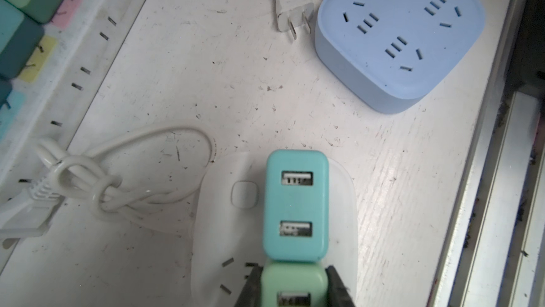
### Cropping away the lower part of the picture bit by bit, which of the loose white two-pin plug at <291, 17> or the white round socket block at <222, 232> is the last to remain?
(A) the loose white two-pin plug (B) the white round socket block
A

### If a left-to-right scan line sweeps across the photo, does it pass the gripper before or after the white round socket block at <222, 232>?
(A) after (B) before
A

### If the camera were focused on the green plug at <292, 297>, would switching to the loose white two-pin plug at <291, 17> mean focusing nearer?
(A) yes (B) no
B

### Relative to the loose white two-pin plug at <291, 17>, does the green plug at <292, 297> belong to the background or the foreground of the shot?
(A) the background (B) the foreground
B

